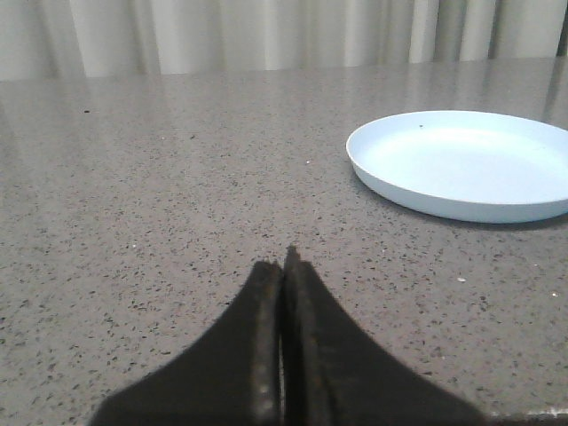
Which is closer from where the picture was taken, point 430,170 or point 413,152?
point 430,170

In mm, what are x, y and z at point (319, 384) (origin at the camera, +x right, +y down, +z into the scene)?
(6, 30, 68)

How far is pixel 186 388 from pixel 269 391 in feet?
0.038

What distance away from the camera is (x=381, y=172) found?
0.348 m

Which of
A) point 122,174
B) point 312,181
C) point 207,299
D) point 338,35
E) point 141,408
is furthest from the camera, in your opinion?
point 338,35

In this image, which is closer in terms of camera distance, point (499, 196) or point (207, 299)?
point (207, 299)

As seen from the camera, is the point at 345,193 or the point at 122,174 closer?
the point at 345,193

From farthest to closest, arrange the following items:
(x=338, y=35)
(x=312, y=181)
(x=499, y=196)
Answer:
(x=338, y=35) > (x=312, y=181) > (x=499, y=196)

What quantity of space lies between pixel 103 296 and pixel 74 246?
0.198 feet

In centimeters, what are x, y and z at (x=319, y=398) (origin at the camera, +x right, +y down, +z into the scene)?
(0.5, 3.2, 6.8)

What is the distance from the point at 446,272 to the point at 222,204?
15.7cm

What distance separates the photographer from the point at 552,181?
0.322m

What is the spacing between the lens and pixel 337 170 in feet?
1.172

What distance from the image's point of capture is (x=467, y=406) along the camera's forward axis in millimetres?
60

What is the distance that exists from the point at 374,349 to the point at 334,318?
0.013 metres

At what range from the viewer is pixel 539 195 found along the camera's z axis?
0.999 feet

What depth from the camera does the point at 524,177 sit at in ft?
1.087

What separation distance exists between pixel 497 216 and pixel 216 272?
0.571 ft

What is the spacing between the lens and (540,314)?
0.671 ft

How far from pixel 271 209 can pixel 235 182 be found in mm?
54

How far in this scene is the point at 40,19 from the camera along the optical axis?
712 millimetres

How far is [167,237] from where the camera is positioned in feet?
0.910

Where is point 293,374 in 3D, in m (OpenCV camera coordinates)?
(0.002, 0.037, 0.089)
